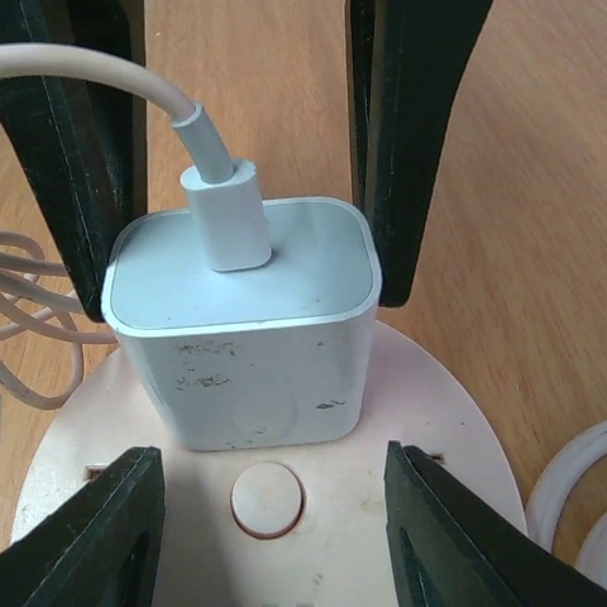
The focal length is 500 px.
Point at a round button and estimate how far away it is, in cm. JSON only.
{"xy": [266, 496], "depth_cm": 9.9}
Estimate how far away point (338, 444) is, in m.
0.105
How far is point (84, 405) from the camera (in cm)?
11.4
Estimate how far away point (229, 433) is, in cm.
9.7
